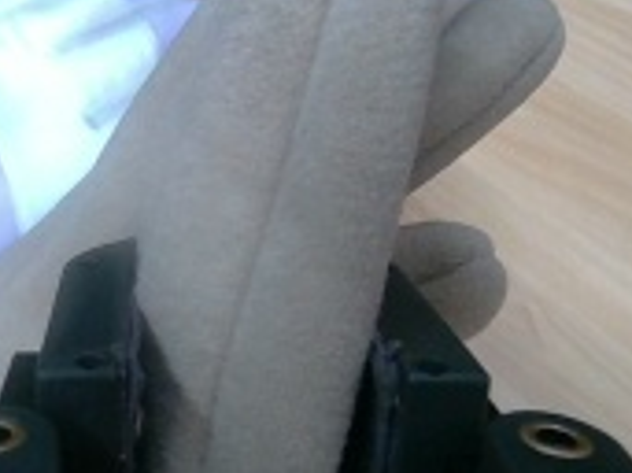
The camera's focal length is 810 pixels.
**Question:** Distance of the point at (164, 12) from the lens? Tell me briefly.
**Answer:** The point at (164, 12) sits 28.8 centimeters from the camera.

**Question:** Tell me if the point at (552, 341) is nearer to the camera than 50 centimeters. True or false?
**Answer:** True.

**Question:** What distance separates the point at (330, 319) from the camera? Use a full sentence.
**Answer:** The photo places the point at (330, 319) at a depth of 8.4 centimeters.

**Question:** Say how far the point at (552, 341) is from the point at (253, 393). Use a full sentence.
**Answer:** A straight line from the point at (552, 341) to the point at (253, 393) would be 22.0 centimeters long.

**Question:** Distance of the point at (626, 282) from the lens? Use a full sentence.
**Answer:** Seen from the camera, the point at (626, 282) lies at a depth of 30.1 centimeters.

